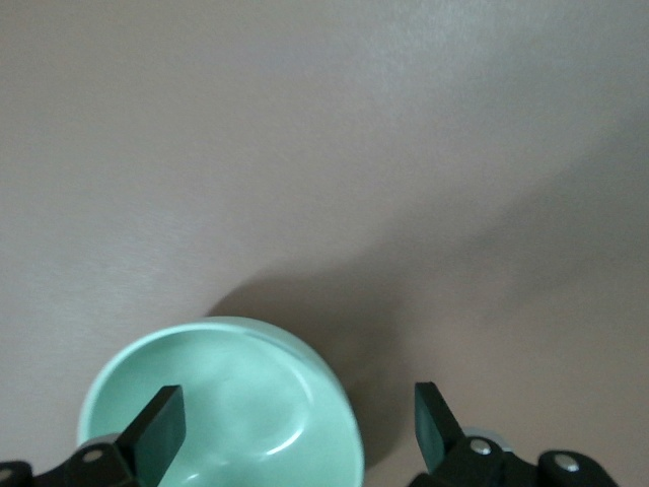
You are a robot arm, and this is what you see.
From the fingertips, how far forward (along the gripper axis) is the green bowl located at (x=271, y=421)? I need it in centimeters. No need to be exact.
6 centimeters
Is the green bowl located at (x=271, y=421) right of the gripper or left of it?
left
